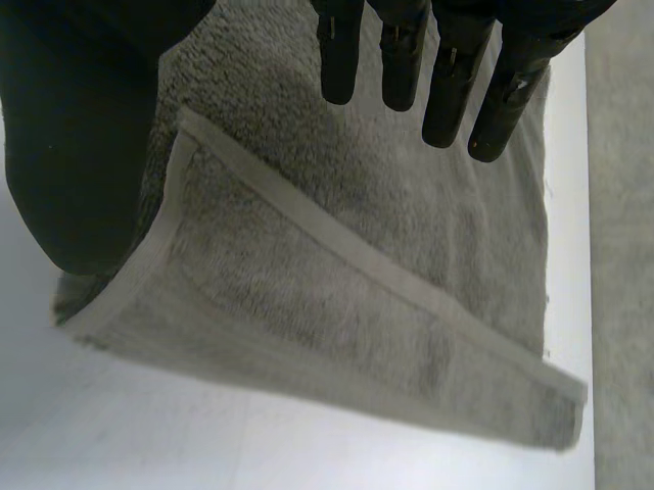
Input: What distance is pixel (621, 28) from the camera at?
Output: 64.3 centimeters.
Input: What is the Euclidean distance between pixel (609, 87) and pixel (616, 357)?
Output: 41.7 centimeters.
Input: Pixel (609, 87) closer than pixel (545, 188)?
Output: No.
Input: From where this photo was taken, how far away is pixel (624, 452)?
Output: 49.4 centimeters.
